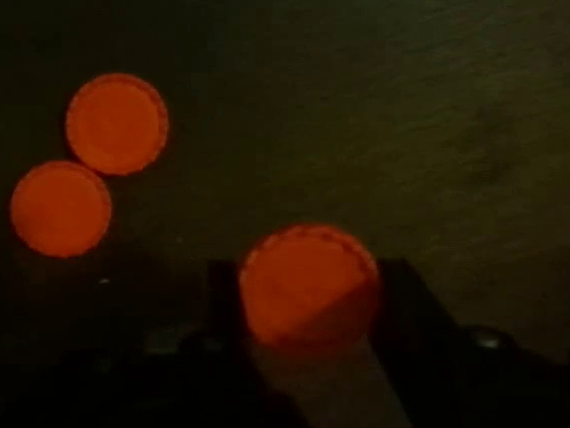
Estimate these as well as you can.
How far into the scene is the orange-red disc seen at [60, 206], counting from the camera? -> 234 mm.
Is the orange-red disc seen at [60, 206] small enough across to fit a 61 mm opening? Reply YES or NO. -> YES.
